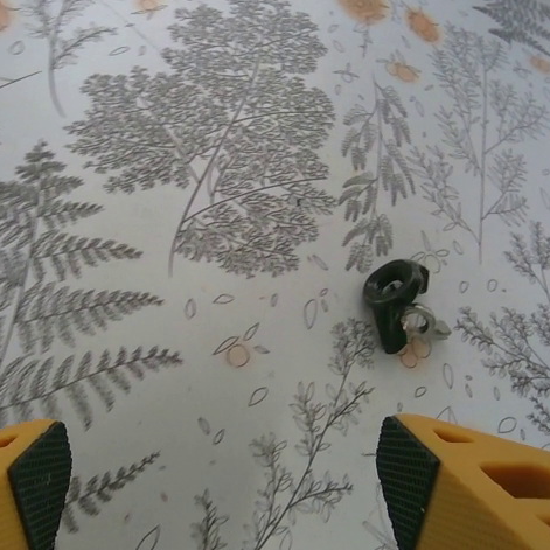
From the camera's view, if the gripper moved a little rightward, would the space between it and the small dark nut at pixel (395, 291) get smaller or larger?
a: smaller b: larger
a
A puck slides from the silvery screw at pixel (418, 322) horizontally toward the right border of the image. Will it go over the image's central vertical line?
a: yes b: no
b
